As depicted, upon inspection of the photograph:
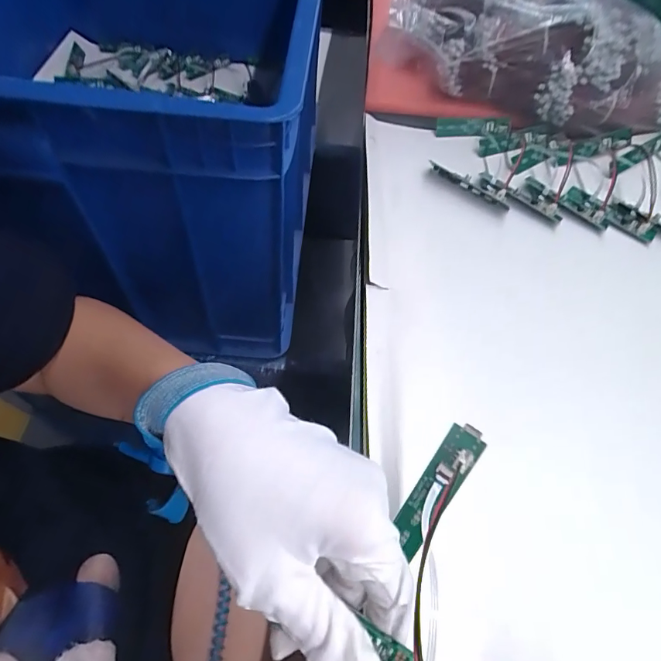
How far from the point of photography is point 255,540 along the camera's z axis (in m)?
0.154

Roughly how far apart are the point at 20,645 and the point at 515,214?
1.579 feet

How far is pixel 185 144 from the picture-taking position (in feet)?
0.881

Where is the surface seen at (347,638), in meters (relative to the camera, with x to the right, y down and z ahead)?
(0.006, 0.109, 0.155)

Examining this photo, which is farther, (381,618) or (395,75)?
(395,75)

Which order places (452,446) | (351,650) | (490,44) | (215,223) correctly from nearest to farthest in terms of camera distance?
(351,650), (452,446), (215,223), (490,44)

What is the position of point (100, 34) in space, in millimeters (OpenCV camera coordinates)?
(-357, -459, 680)

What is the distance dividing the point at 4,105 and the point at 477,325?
1.516 ft

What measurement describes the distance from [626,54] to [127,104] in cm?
48.2

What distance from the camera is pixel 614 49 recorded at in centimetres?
43.6

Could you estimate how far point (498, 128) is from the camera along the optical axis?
46.7 centimetres

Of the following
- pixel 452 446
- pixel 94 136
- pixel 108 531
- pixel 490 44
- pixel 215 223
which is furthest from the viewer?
pixel 490 44

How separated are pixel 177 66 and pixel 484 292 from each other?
22.13 inches

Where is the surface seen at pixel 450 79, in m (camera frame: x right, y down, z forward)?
(0.129, -0.270, 0.471)

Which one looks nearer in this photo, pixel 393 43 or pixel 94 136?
pixel 94 136

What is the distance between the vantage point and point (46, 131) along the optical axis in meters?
0.260

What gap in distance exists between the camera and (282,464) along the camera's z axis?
164 mm

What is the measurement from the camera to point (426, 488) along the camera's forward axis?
21.3 cm

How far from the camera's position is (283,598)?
0.501ft

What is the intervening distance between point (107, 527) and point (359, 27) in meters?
1.120

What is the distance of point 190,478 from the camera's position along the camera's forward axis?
0.169 m

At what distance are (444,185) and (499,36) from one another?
0.558 ft

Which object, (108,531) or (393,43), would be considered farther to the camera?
(393,43)
